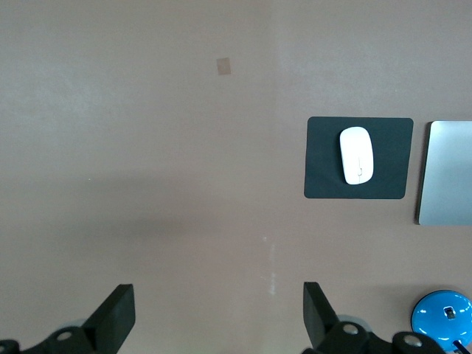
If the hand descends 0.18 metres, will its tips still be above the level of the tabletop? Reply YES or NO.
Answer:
YES
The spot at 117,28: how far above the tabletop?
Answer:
0.000 metres
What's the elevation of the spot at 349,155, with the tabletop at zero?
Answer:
0.018 metres
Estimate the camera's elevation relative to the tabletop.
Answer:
0.557 metres
